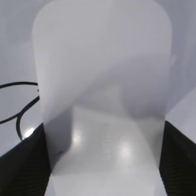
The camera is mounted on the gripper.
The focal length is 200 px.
Is the point at (172, 128) set back farther from the camera than the point at (15, 126)? (yes/no) no
Is the eraser at pixel (102, 81) more than 16 centimetres from where the picture was taken? (yes/no) no
I'd like the distance from the camera to the point at (159, 41). I need it in cm. Round it. Reply in plain English. That's 9 centimetres.
How far from the camera would you say the point at (57, 135) is? I need it in cm. Round it. Reply in plain English. It's about 10 centimetres away.
Work out how far the point at (84, 152) is from the camera's viewpoint. I need it in cm. Round it. Reply in plain English. 11 centimetres, roughly.
Guess how far the point at (148, 19) is from the lens. I need it in cm. Round it. Reply in plain English. Estimated at 9 centimetres.
